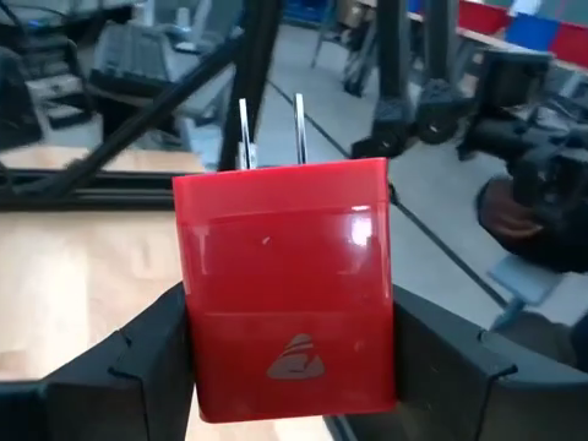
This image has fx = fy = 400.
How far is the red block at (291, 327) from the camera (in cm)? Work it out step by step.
Physical size ≈ 5.4 cm
Edge pixels: (279, 167), (298, 415)
Size in pixels = √((298 − 279)² + (415 − 167)²) = 249 px
Depth = focal length × physical size / size in pixels = 400 × 5.4 / 249 = 8.7 cm
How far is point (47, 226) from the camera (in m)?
0.465
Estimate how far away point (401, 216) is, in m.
2.406
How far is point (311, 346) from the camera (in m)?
0.085
